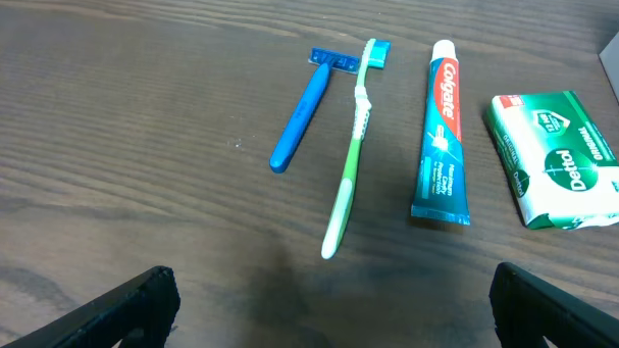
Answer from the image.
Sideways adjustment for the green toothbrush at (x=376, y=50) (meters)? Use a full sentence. For the fingers to line up with the green toothbrush at (x=376, y=50), the hand should shift 0.042 m to the right.
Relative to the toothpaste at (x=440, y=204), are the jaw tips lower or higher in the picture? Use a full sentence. The jaw tips are lower in the picture.
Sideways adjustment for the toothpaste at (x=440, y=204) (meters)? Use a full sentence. For the fingers to line up with the toothpaste at (x=440, y=204), the hand should shift 0.068 m to the right.
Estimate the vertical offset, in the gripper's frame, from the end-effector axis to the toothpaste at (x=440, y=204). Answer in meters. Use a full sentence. The TCP, moving up or down in the gripper's own frame to center on the toothpaste at (x=440, y=204), needs to go 0.035 m down.
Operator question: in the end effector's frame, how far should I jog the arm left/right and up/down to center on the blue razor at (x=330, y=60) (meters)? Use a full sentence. The in-plane displacement from the gripper axis to the blue razor at (x=330, y=60) amounts to 0.005 m to the right and 0.031 m up.
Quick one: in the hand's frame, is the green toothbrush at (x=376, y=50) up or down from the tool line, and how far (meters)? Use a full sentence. The up/down move of the end effector in its own frame that lines it up with the green toothbrush at (x=376, y=50) is 0.038 m up.
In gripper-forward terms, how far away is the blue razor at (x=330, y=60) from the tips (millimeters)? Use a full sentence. To be level with the blue razor at (x=330, y=60), the gripper must still advance 203 mm.
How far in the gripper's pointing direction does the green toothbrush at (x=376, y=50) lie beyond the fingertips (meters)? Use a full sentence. Moving straight along its axis, the tool tip reaches the level of the green toothbrush at (x=376, y=50) after 0.208 m.
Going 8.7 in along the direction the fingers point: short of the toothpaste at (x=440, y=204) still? no
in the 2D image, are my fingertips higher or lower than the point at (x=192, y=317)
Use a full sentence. In the 2D image, the fingertips appear higher than the point at (x=192, y=317).
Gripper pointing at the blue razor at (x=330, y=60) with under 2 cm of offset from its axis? no
